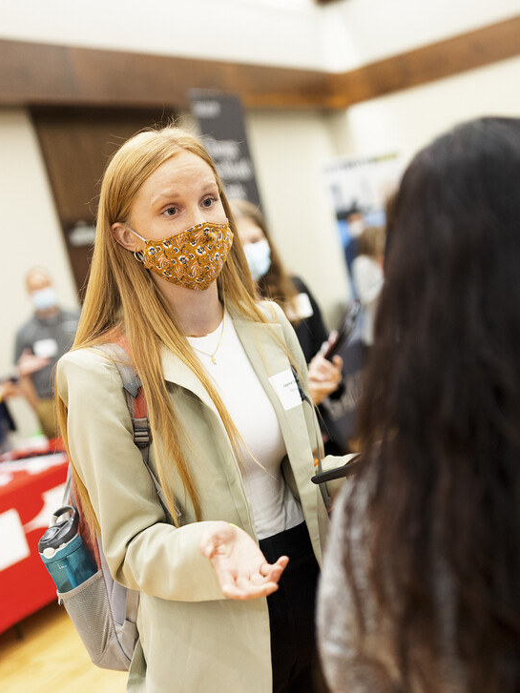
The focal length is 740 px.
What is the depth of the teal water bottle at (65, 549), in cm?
142.7
